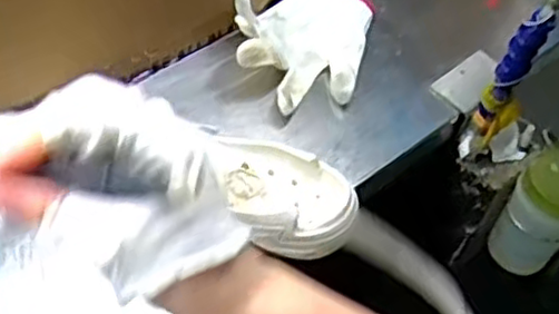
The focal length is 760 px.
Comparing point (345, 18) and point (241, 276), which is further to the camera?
point (345, 18)

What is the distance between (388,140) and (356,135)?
0.099ft

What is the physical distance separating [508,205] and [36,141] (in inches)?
24.17

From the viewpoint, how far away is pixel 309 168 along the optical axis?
2.119 ft

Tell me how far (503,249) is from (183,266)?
2.023ft

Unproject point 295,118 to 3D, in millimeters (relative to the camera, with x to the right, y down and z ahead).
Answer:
(15, -37, 726)

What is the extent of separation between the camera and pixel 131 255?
0.302m

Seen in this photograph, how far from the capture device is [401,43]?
2.704 ft

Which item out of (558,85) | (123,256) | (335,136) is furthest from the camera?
(558,85)

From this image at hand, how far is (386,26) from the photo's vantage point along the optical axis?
82.5 centimetres

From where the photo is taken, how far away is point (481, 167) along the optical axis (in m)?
0.801

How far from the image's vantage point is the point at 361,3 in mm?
804

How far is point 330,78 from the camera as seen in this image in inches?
29.74

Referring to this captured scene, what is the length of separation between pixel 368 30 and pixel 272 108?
0.151 m

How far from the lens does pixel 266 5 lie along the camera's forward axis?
2.626 feet

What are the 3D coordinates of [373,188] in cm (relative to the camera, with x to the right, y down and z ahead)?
(8.7, 2.9, 71.5)

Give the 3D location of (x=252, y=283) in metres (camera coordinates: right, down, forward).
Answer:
(-0.012, 0.053, 0.324)

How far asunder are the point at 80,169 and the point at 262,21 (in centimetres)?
50.8

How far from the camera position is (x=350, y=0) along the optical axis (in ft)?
2.652

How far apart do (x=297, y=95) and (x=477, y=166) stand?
210 millimetres

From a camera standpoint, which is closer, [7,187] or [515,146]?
[7,187]

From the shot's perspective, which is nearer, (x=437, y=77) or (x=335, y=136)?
(x=335, y=136)

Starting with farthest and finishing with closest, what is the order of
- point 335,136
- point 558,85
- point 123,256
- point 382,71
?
point 558,85
point 382,71
point 335,136
point 123,256
